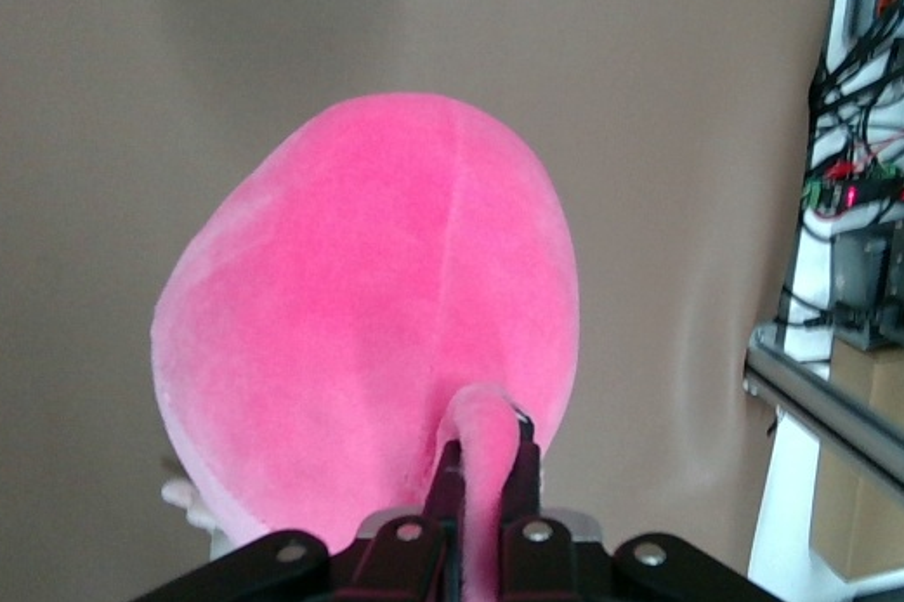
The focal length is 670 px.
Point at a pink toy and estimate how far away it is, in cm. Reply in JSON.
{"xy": [358, 314], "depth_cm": 18.2}
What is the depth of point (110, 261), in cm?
54.1
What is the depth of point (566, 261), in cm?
21.4
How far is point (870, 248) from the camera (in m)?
0.701
